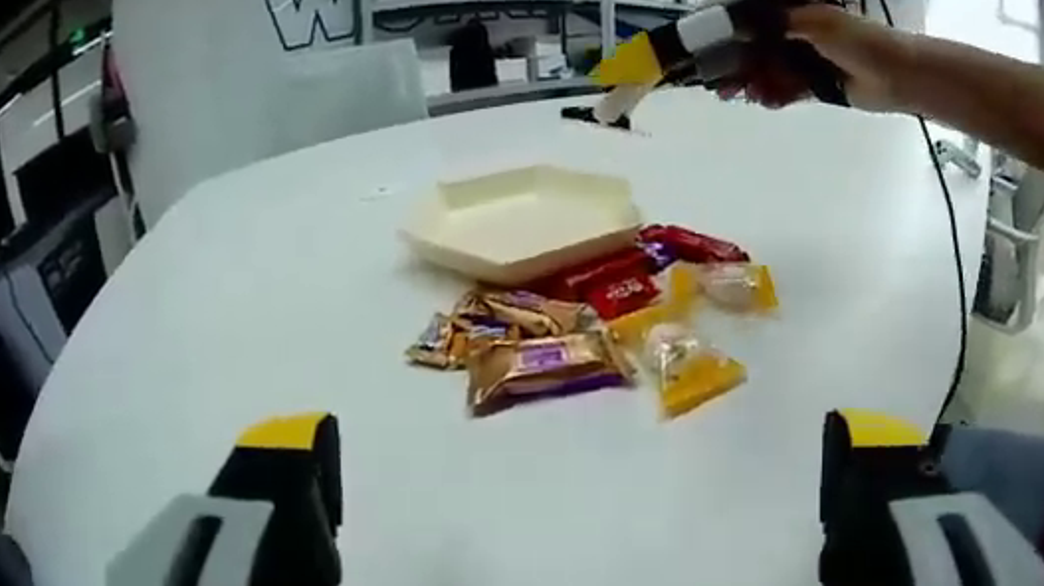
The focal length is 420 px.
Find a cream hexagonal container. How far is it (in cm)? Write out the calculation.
Position in the image: (520, 218)
Endpoints: (410, 247), (634, 203)
Span in pixels = √((634 − 410)² + (247 − 203)²) = 228 px
Real span ≈ 20.4 cm
Depth = focal length × real span ÷ span in pixels = 420 × 20.4 ÷ 228 = 37.6 cm
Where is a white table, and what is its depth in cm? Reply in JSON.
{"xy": [331, 333], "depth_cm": 25.5}
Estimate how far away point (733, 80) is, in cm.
25.3
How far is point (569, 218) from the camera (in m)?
0.402
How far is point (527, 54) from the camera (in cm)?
254.1
